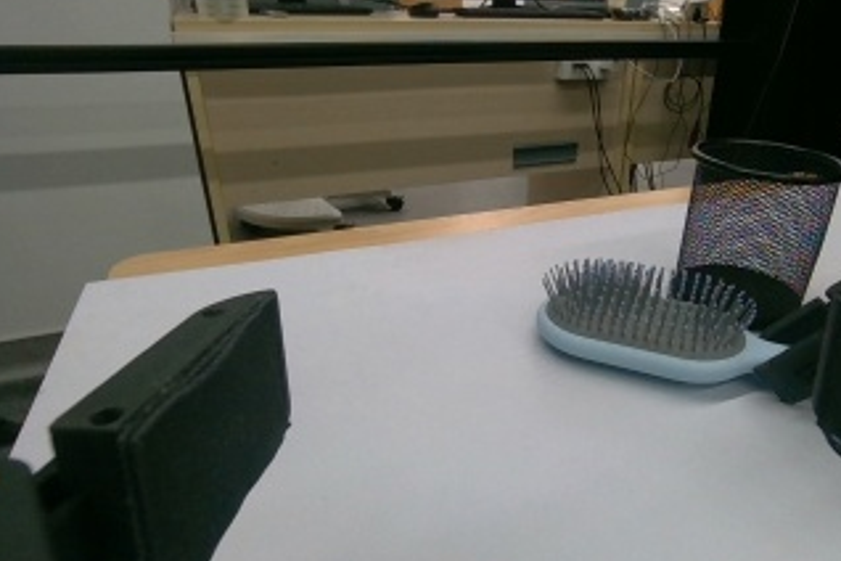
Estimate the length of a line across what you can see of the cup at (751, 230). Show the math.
Real size ≈ 7.7 cm
Edges: (688, 215), (819, 248)
Size in the image = √((819 − 688)² + (248 − 215)²) = 135 px
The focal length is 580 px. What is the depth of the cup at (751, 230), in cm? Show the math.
Distance = focal length × real size / size in the image = 580 × 7.7 / 135 = 33.1 cm
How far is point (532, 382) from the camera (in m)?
0.299
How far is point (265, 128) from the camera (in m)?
1.348
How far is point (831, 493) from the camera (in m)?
0.235
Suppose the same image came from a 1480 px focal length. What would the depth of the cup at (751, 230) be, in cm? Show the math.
Distance = focal length × real size / size in the image = 1480 × 7.7 / 135 = 84.4 cm
